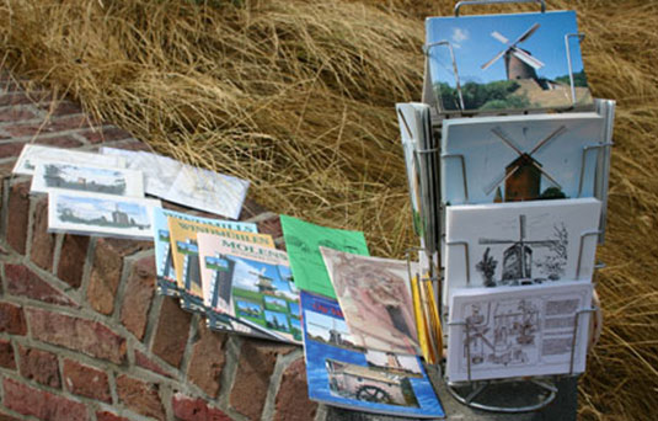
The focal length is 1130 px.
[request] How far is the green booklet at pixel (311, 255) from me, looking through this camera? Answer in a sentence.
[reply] Measured from the camera, the green booklet at pixel (311, 255) is 1.37 metres away.
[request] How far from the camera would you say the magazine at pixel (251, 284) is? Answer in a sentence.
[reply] Measured from the camera, the magazine at pixel (251, 284) is 1.34 metres away.
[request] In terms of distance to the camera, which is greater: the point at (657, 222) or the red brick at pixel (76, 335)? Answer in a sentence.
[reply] Ranking the point at (657, 222) and the red brick at pixel (76, 335) by depth, the farther comes out as the point at (657, 222).
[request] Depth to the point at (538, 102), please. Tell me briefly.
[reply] The camera depth at the point at (538, 102) is 1.11 metres.
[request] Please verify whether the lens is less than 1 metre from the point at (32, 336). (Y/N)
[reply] N.
